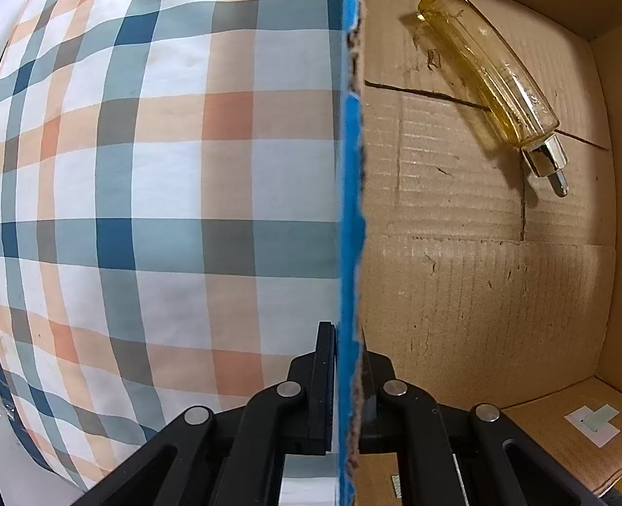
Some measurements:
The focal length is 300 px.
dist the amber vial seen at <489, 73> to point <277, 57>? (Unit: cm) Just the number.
12.7
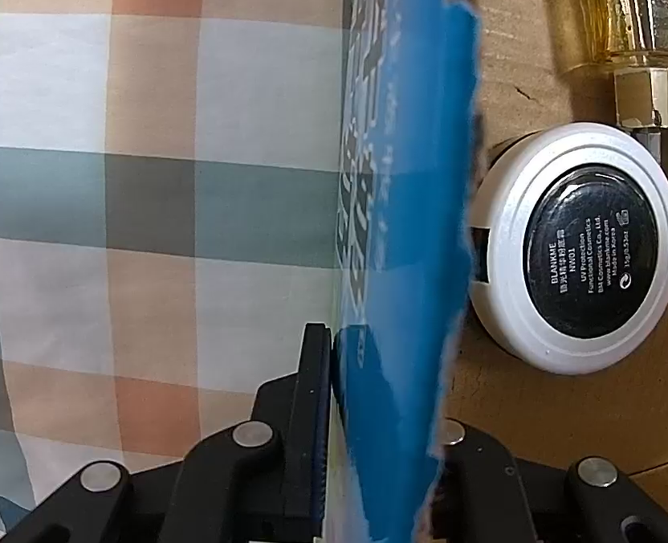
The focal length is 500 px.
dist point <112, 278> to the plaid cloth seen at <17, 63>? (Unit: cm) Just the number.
7.8
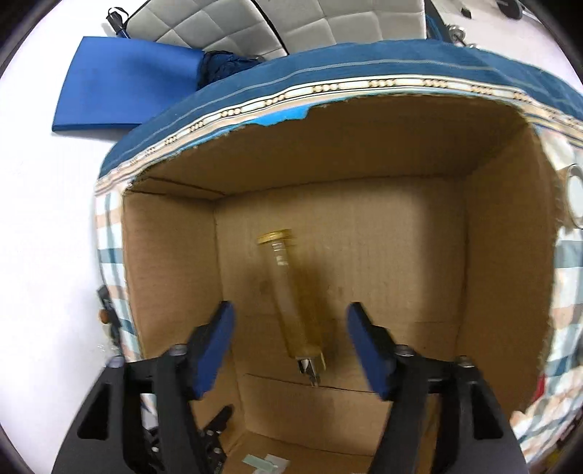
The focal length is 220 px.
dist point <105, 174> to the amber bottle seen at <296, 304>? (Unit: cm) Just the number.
48.1
